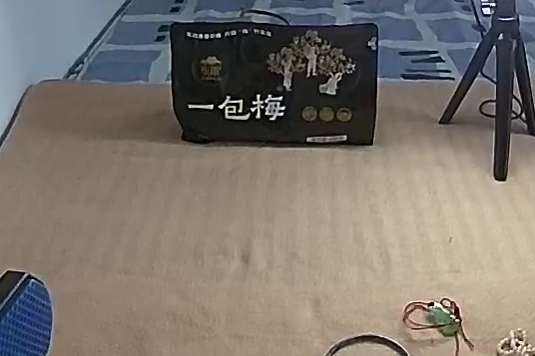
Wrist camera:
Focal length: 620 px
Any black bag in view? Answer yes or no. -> Yes.
